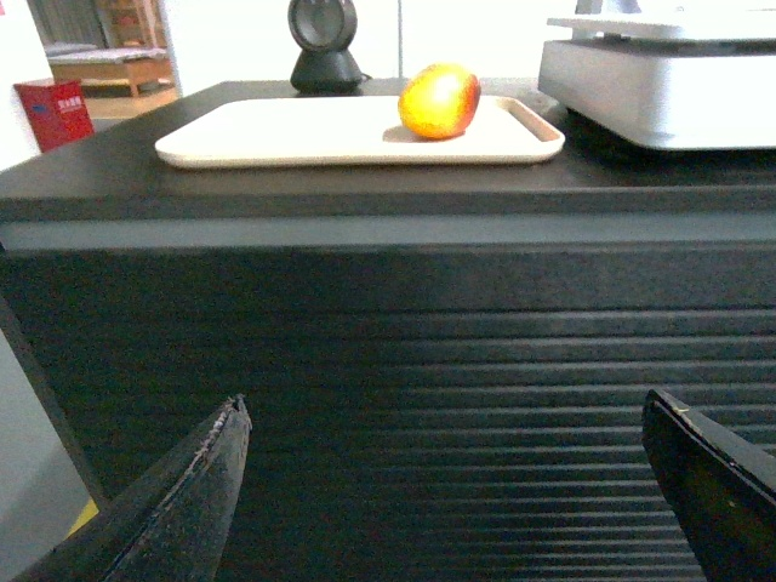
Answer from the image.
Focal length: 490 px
From the image, the width of the dark red mango is estimated at 0.062 meters.
The photo places the dark red mango at a depth of 0.381 meters.
The white scale lies at a distance from the dark red mango of about 0.156 meters.
